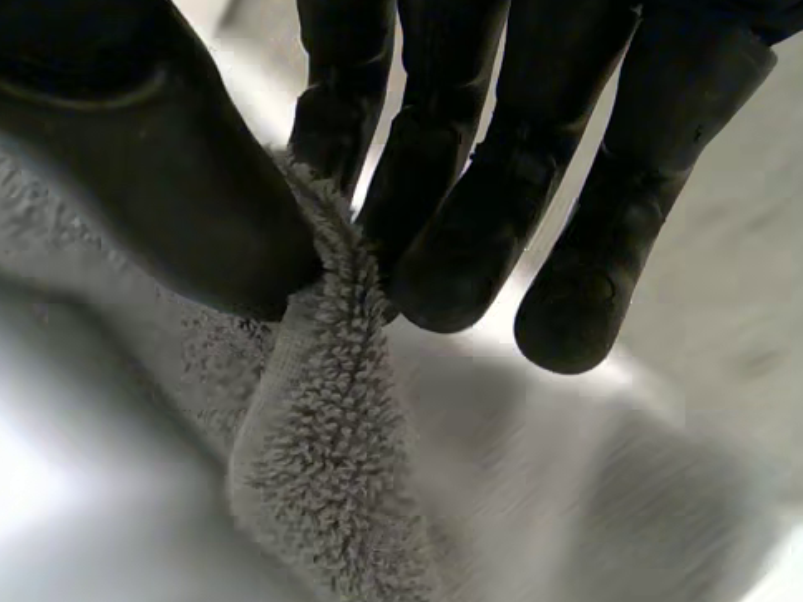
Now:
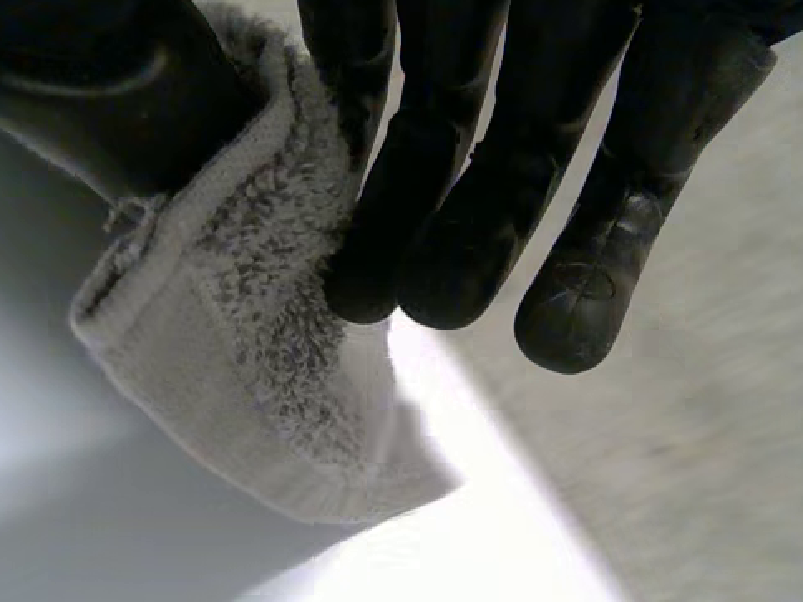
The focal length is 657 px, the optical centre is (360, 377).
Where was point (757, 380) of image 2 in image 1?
out of view
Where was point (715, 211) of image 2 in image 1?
out of view
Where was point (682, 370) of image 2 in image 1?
out of view
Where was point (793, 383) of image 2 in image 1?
out of view
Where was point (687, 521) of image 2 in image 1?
out of view
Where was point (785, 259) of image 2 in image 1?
out of view
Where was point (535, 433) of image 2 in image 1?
out of view
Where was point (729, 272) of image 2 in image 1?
out of view
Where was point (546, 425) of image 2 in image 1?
out of view
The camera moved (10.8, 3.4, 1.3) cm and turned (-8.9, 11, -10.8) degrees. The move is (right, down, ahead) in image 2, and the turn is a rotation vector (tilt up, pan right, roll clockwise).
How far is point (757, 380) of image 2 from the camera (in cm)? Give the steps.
Same point in image 1: out of view, so can't triangulate
Estimated depth ≈ 53.0 cm
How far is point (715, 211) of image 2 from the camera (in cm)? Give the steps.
Same point in image 1: out of view, so can't triangulate
Estimated depth ≈ 52.5 cm
